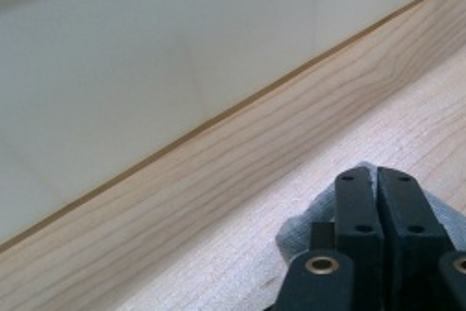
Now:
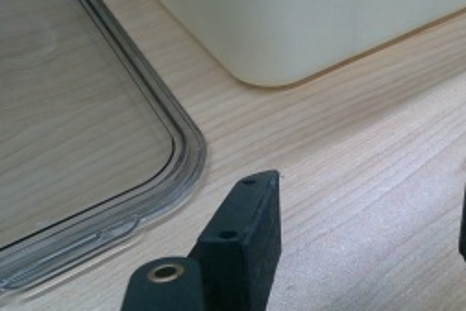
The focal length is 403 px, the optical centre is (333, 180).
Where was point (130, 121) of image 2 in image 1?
out of view
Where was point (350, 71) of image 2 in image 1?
[70, 224]
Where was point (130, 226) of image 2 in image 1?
out of view
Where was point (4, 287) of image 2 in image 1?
out of view
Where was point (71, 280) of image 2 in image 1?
out of view
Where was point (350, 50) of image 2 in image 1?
[58, 200]
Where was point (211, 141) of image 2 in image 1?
out of view
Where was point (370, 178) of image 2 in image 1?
out of view
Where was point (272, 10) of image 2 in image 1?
out of view
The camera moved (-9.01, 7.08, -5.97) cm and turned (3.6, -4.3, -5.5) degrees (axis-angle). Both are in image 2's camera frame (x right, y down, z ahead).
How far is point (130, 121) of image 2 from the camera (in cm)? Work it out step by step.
Match in image 1: out of view, so can't triangulate
Estimated depth ≈ 17.4 cm
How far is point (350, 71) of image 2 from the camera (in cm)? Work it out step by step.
Match in image 1: (70, 224)
Lens distortion: small
Corrected for the turn = (70, 224) rotated by (-3.6, 4.3, 5.5) degrees = (106, 224)
Parallax in x = 106 - 350 = -244 px
Pixels from centre = 106 - 333 = -227 px
Depth = (focal length * move right - pixels from centre * move ahead) / parallax = (403 * (-9.01) - (-227) * (-5.97)) / (-244) = (-3631.03 - 1355.19) / (-244) = -4986.22 / (-244) = 20.4 cm
